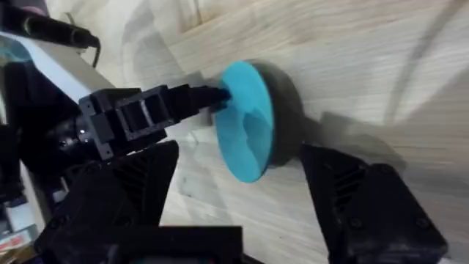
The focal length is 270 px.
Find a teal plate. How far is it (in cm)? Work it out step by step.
Location: (245, 119)
Opposite edges: (244, 61), (244, 181)
Apparent size = 181 - 61 = 120 px
Actual size ~ 11.3 cm
Depth = focal length * actual size / apparent size = 270 * 11.3 / 120 = 25.4 cm
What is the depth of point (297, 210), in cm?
26.5
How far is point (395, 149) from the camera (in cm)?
18.4
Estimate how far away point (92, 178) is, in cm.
14.3
